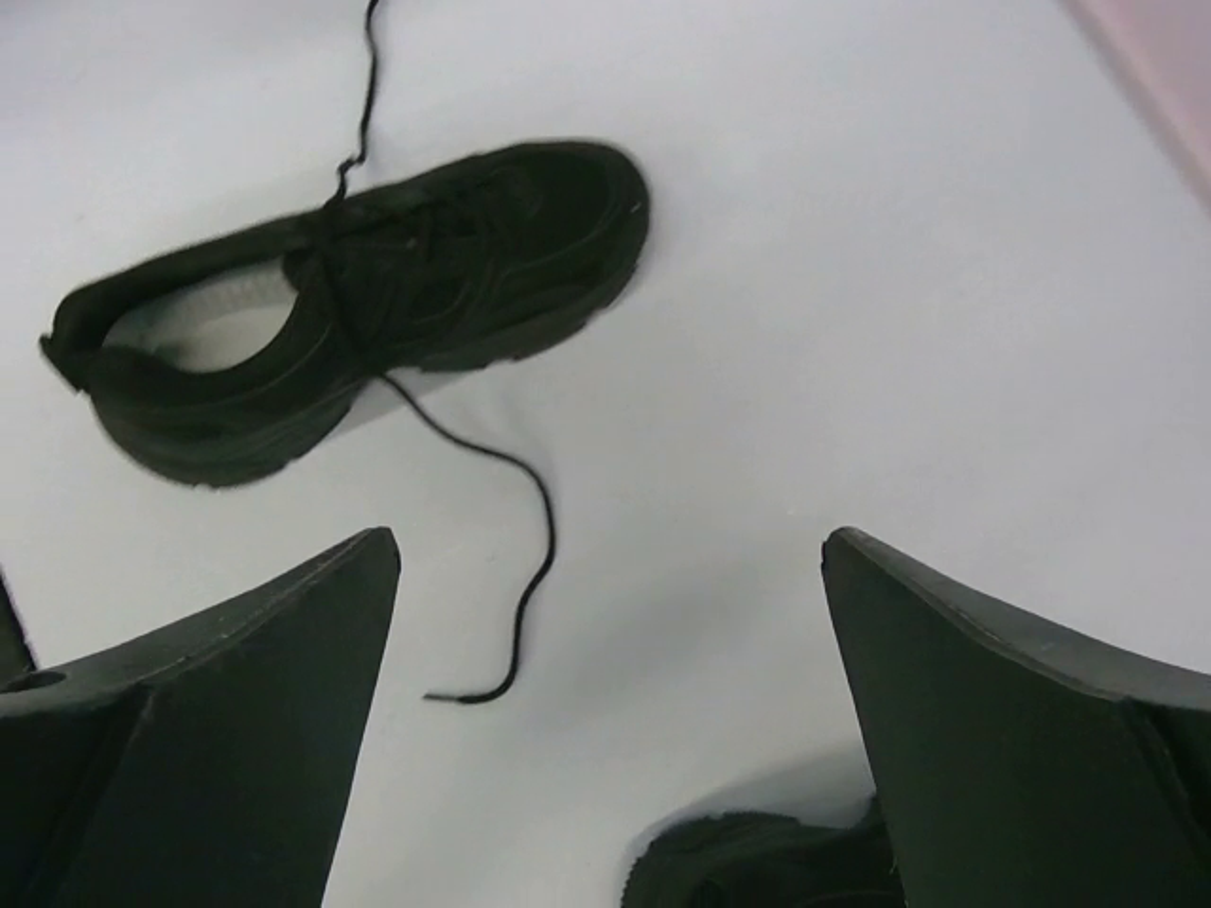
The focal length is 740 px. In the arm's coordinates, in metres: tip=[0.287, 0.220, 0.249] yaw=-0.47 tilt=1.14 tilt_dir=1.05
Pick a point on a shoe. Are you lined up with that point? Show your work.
Shoe: pixel (473, 263)
Spot straight below the gripper: (564, 607)
Error right in the image ≈ -0.045 m
Error up in the image ≈ 0.141 m
Image right, in the arm's axes = (cos(yaw), sin(yaw)) = (cos(-0.47), sin(-0.47)) = (0.892, -0.453)
Image up, in the arm's axes = (-sin(yaw), cos(yaw)) = (0.453, 0.892)
Move = error right × image right + error up × image up = -0.045 × (0.892, -0.453) + 0.141 × (0.453, 0.892) = (0.024, 0.146) m
New position = tip + move = (0.287, 0.220) + (0.024, 0.146) = (0.311, 0.366) m
Length of the move = √(0.024² + 0.146²) = 0.148 m
Lined up (within 0.02 m)? 0.148 ≥ 0.02, so no
